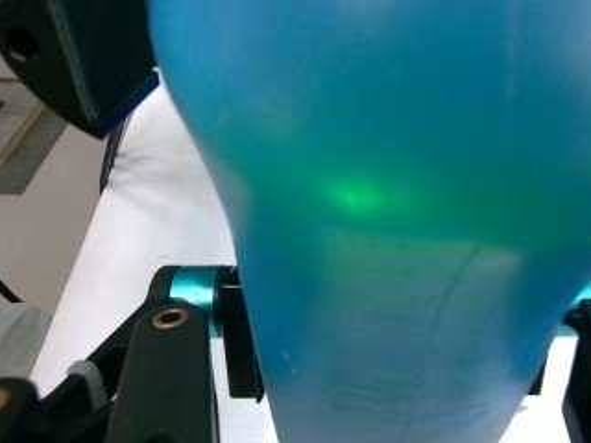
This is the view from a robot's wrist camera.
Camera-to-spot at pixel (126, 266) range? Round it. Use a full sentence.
The spot at pixel (126, 266) appears at a camera distance of 0.30 m.
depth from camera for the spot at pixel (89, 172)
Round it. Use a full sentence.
The depth of the spot at pixel (89, 172) is 1.36 m.
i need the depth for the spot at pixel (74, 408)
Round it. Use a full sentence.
The image puts the spot at pixel (74, 408) at a depth of 0.07 m.
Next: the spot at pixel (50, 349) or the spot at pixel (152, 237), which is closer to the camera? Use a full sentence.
Looking at the spot at pixel (50, 349) and the spot at pixel (152, 237), what sits nearer the lens is the spot at pixel (50, 349).
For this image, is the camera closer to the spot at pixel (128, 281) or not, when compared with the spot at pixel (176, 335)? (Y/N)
N
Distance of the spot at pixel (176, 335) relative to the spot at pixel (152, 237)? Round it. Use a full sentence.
The distance of the spot at pixel (152, 237) from the spot at pixel (176, 335) is about 0.26 m.
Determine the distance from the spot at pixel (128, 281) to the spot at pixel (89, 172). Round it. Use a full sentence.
The estimated distance from the spot at pixel (89, 172) to the spot at pixel (128, 281) is 1.22 m.
